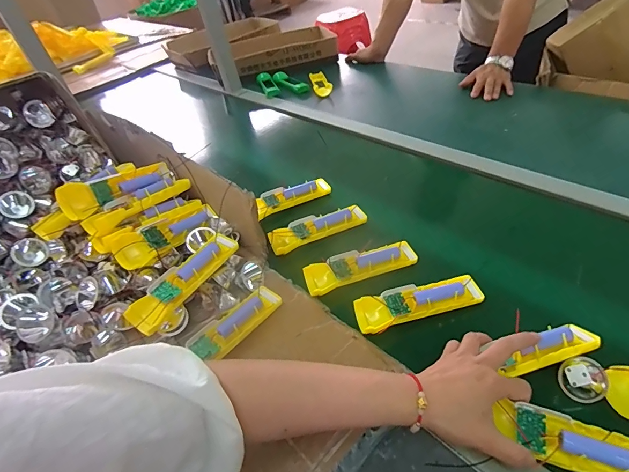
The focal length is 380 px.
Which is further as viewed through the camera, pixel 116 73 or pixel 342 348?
pixel 116 73

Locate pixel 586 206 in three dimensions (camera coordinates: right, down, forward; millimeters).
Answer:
(407, -45, 543)

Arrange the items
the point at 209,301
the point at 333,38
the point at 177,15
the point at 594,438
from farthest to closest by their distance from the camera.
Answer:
the point at 177,15
the point at 333,38
the point at 209,301
the point at 594,438

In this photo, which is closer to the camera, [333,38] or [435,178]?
[435,178]

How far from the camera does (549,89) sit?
0.817m

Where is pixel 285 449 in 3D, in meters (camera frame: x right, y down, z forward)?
(-0.028, 0.211, 0.374)

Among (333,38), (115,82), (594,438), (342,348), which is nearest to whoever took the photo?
(594,438)

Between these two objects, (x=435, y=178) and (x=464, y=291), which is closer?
(x=464, y=291)

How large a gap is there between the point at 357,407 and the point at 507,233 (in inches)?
15.91

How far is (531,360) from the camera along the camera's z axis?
14.70 inches

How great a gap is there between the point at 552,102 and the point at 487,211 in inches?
14.58

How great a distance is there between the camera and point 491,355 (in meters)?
0.355

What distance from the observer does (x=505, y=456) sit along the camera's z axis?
1.017 ft

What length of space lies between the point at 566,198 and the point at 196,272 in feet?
1.819

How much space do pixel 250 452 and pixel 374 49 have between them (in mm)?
1037

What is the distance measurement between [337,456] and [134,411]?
0.681 ft

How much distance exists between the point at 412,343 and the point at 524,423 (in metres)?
0.157

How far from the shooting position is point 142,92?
1303 millimetres

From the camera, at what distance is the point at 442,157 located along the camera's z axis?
713 millimetres

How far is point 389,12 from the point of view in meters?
1.001

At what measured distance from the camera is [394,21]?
3.340 ft

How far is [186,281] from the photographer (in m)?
0.475

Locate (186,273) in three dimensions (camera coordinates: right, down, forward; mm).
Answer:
(-159, 47, 480)
